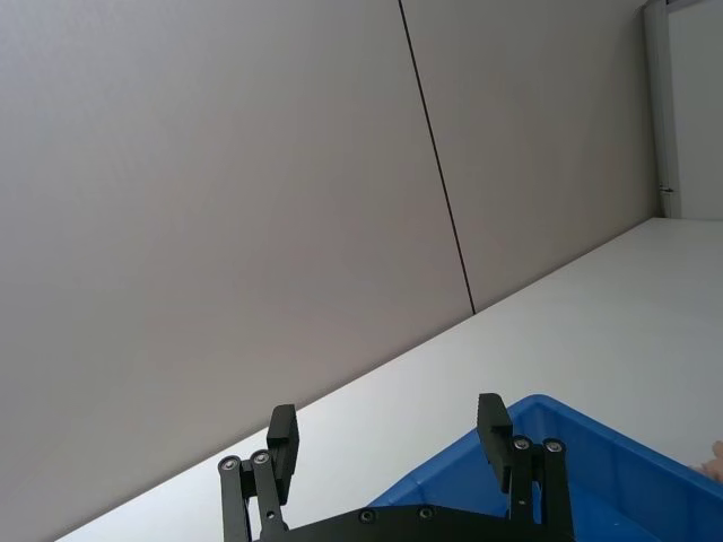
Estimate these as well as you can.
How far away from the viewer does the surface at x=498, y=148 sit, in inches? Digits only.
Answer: 24.9
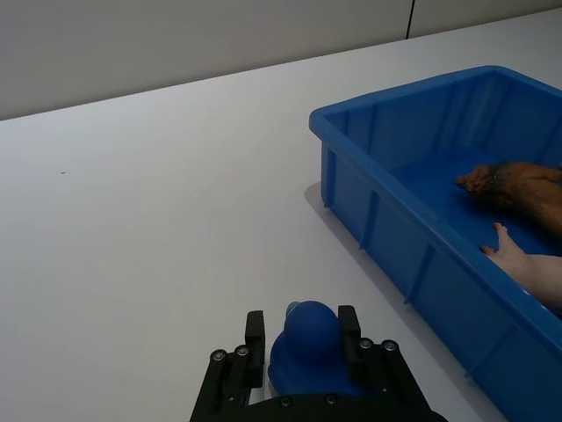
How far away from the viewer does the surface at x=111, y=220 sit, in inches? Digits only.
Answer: 10.1
